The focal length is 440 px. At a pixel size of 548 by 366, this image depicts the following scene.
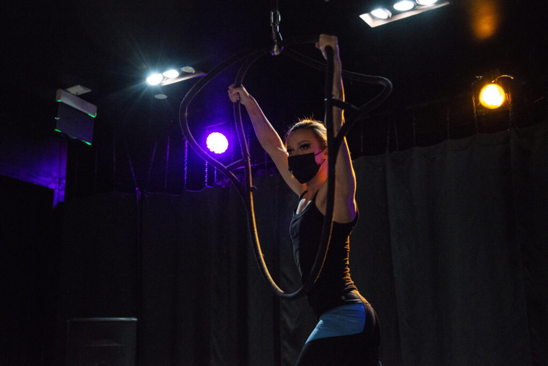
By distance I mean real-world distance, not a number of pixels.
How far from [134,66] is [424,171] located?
2.64m

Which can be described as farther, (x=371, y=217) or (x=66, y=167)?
(x=66, y=167)

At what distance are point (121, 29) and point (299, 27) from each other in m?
1.33

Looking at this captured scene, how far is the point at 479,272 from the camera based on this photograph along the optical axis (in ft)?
10.9

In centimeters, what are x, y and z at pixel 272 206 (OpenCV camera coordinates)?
(-1, 23, 441)

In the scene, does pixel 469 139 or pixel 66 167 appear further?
pixel 66 167

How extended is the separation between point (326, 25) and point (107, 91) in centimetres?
230

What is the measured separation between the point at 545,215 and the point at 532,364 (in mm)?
1042

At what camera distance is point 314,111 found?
14.5 feet

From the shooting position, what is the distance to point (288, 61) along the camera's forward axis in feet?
12.6

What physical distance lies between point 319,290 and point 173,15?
227 centimetres

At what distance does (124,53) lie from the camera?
143 inches

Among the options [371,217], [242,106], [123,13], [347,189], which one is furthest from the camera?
[242,106]

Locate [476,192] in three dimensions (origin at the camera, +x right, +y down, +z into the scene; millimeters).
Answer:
(1573, 75, 3451)

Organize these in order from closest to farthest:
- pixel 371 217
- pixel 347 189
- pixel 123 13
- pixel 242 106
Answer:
pixel 347 189 → pixel 123 13 → pixel 371 217 → pixel 242 106

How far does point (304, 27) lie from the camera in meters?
3.34

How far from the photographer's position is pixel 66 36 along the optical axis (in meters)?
3.42

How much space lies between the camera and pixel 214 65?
385cm

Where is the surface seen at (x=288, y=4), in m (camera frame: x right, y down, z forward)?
(0.10, -1.22, 3.02)

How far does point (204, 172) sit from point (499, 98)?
3140mm

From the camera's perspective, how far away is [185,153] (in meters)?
5.26

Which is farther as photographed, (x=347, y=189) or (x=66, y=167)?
(x=66, y=167)

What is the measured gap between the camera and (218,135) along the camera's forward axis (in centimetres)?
480
